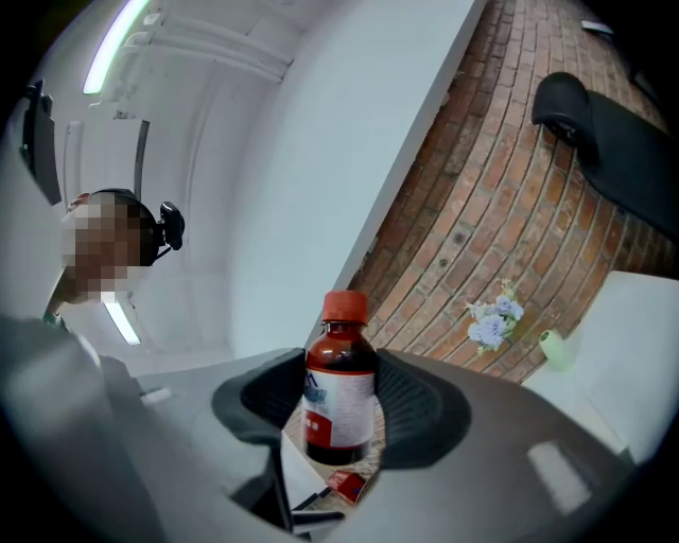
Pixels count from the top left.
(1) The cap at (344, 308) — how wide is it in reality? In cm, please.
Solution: That'd be about 2.6 centimeters.
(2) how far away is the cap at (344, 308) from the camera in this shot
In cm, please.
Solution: I'd say 9.2 centimeters.
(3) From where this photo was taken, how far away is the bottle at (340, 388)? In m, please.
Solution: Estimated at 0.077 meters.
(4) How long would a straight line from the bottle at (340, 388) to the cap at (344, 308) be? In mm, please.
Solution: Roughly 46 millimeters.
